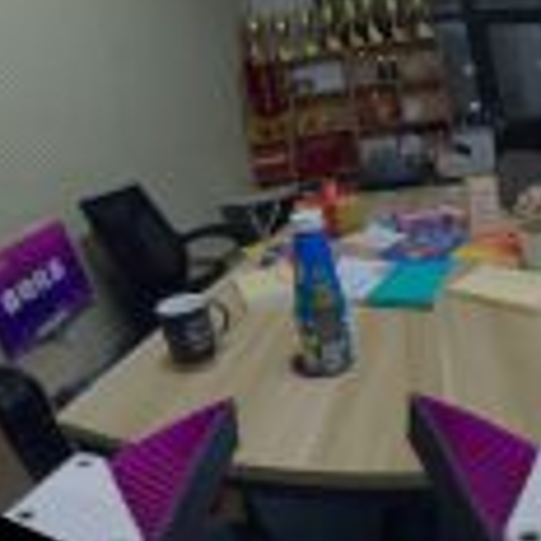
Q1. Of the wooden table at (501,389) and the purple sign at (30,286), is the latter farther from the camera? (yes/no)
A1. Yes.

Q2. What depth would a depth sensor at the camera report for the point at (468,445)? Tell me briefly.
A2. 0.103 metres or so.

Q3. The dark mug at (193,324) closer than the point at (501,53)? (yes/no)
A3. Yes.

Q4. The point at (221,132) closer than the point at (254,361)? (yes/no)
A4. No.

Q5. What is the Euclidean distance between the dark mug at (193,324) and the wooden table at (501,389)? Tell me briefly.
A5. approx 0.427 metres

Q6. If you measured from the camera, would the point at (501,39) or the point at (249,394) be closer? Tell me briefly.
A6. Should be the point at (249,394).

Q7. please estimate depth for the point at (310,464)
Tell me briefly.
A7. 0.381 metres or so.

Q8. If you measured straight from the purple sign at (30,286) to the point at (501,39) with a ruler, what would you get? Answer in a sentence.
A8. My estimate is 4.093 metres.

